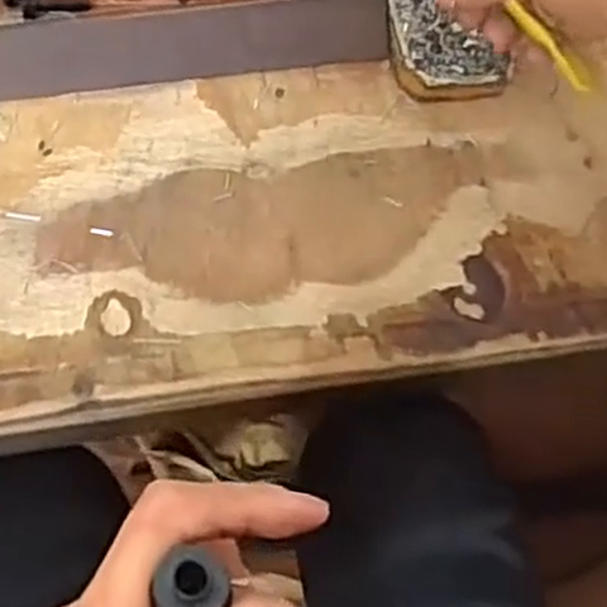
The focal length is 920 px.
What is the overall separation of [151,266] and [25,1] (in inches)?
6.89

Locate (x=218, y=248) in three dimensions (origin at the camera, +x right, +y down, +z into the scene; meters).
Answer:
(-0.043, -0.028, 0.456)

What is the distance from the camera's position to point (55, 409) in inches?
16.53

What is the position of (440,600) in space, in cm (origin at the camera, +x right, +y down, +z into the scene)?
(5.9, 13.2, 47.2)

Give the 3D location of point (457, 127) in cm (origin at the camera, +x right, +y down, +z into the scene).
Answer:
(8.0, -9.4, 49.6)

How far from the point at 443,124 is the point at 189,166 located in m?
0.136

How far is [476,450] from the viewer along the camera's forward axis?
1.688 feet

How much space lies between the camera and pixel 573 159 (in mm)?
490

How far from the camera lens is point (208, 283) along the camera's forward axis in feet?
1.469

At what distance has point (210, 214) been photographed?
464 mm

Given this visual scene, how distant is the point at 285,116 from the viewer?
1.593 ft

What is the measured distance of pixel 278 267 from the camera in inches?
17.88

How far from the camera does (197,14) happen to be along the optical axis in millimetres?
517

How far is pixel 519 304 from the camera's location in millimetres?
458

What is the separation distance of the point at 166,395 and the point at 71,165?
0.130 m
